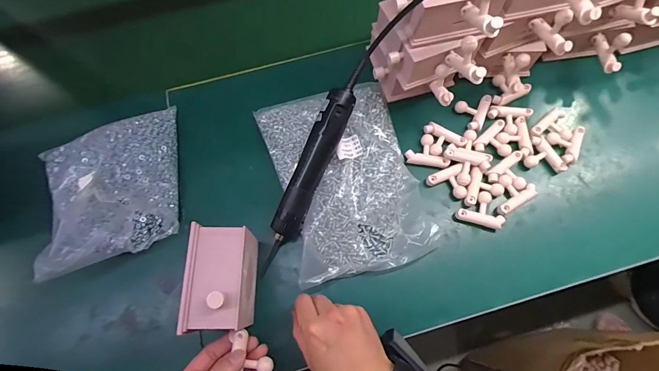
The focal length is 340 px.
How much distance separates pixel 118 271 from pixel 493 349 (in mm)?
1011

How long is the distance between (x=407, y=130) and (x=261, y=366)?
1.170 feet

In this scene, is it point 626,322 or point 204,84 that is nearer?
point 204,84

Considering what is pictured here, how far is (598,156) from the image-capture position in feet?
1.61

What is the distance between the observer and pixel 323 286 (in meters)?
0.43

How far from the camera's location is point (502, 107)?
1.653ft

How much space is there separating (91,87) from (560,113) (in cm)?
82.7

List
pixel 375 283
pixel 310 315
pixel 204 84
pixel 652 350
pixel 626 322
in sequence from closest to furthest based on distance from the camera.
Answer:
pixel 310 315, pixel 375 283, pixel 204 84, pixel 652 350, pixel 626 322

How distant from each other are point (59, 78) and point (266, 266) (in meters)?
0.47

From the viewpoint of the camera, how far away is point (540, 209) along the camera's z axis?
468mm

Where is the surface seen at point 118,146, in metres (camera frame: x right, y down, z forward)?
(-0.281, -0.051, 0.450)

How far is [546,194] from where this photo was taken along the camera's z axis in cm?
47.6

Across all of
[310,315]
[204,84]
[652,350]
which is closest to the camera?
[310,315]

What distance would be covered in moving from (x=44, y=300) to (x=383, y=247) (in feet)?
1.35

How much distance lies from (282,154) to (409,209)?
0.619ft

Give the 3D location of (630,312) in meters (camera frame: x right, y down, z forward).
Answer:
(0.911, 0.385, 1.052)

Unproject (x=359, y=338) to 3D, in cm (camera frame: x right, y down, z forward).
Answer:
(2.9, 15.0, 33.9)

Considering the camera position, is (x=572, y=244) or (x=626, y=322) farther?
(x=626, y=322)

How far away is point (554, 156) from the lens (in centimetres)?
47.8

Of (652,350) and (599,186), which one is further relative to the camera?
(652,350)

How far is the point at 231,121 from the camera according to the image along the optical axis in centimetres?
57.2

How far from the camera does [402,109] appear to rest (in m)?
0.51

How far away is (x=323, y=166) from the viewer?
0.43 meters
